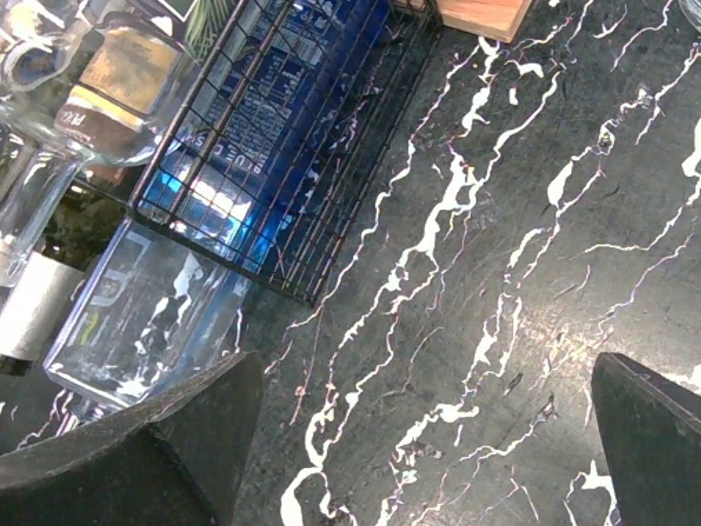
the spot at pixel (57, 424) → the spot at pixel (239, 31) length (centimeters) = 28.7
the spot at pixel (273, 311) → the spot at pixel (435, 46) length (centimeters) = 19.5
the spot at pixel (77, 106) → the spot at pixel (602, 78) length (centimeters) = 27.0
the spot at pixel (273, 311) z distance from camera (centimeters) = 37.1
